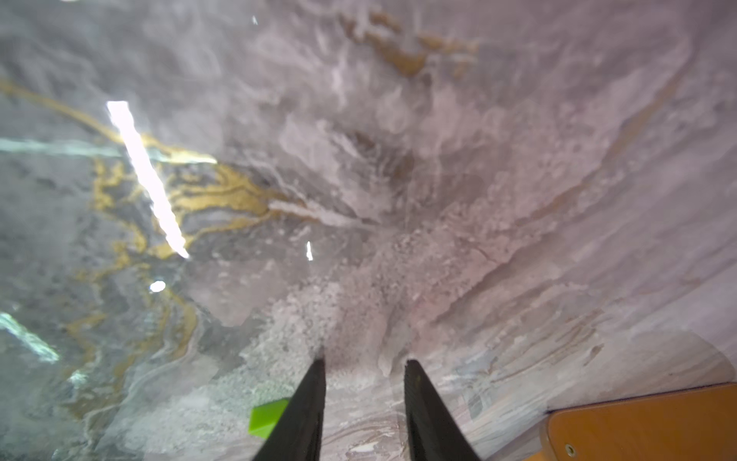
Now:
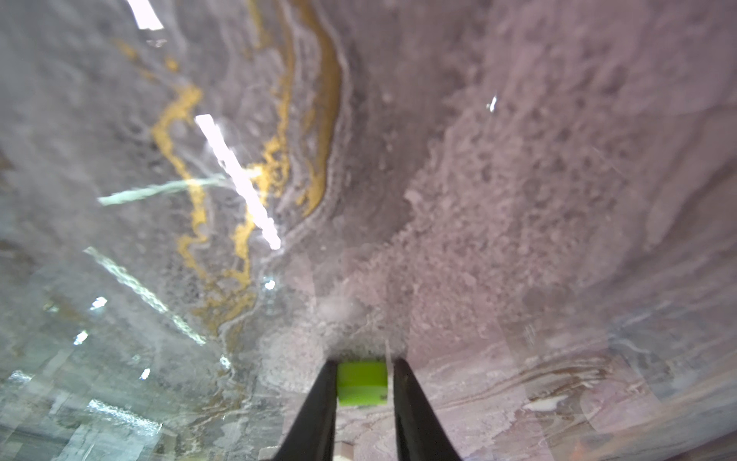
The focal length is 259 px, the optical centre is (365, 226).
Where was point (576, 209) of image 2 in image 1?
[340, 362]
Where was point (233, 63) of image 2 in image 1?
[133, 310]
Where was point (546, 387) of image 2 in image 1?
[361, 438]
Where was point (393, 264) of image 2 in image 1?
[236, 381]
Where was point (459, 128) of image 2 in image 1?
[266, 335]
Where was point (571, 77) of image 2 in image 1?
[317, 325]
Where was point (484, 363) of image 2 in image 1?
hidden
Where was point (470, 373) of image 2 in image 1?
hidden
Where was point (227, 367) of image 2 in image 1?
[86, 439]
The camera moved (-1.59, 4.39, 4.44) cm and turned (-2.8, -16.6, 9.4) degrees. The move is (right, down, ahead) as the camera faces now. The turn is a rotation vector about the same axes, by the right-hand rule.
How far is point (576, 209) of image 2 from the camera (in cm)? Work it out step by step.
Same point in image 1: (340, 362)
Lens distortion: small, but non-square pixels can throw off triangulation
Depth ≈ 5.1 cm
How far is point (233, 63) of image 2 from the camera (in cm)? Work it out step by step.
Same point in image 1: (133, 310)
Lens distortion: small, but non-square pixels can throw off triangulation
Depth ≈ 3.4 cm
